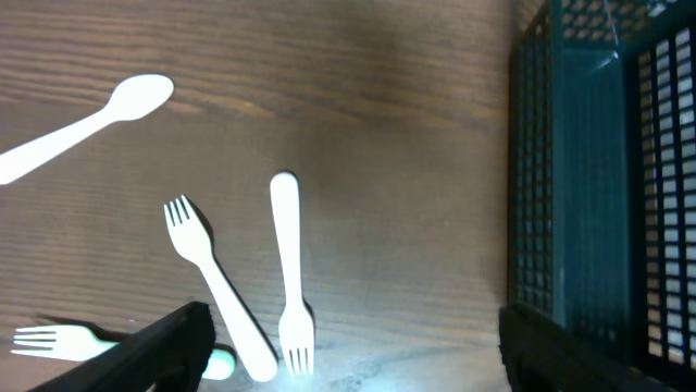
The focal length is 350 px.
### need to line up on the spoon near 144,92, how much each way
1) 17 centimetres right, 2 centimetres down
2) 17 centimetres right, 2 centimetres up
3) 17 centimetres left, 2 centimetres up
4) 17 centimetres left, 2 centimetres down
3)

### How far past the fingertips, in the pointing direction, is the black basket near 603,219?
1) 19 centimetres
2) 13 centimetres
1)

### Distance the end effector must still advance to draw even with the spoon near 144,92?
1) 8 centimetres
2) 14 centimetres
3) 23 centimetres
4) 5 centimetres
3)

### does the gripper need to shift right to line up with the black basket near 603,219
1) No
2) Yes
2)

